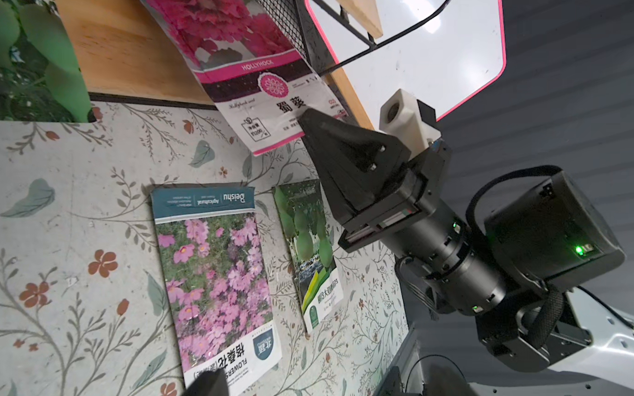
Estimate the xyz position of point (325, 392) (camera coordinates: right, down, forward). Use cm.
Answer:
(1.0, 22.8, 38.4)

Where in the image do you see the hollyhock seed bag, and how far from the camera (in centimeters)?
[216, 26], 26.5 centimeters

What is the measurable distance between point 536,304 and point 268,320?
23.1 centimetres

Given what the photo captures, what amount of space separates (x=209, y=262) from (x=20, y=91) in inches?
6.05

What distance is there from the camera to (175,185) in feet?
0.847

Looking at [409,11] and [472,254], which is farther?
[409,11]

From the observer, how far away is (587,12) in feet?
2.096

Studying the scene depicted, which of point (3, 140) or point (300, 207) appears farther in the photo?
point (300, 207)

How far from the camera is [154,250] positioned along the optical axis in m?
0.230

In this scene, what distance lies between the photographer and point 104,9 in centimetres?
21.8

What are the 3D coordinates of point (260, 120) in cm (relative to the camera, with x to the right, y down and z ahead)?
(-4.0, -5.1, 22.6)

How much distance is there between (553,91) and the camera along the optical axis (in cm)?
66.7

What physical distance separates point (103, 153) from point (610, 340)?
0.408 meters

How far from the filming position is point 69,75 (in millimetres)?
186

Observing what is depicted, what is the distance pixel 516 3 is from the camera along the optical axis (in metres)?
0.701

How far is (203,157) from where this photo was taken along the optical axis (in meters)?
0.289

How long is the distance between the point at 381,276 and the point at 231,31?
20.12 inches

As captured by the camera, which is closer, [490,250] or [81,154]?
[81,154]
